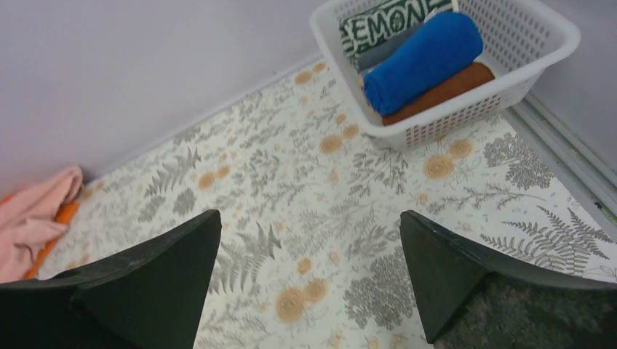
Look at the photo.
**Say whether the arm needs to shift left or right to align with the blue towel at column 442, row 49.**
right

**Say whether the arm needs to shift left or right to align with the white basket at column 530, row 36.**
right

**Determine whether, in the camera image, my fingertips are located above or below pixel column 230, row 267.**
above

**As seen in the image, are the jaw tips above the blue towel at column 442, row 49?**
no

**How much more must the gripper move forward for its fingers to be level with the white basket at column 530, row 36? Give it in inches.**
~12.3 in

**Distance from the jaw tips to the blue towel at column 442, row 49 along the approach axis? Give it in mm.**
~305 mm

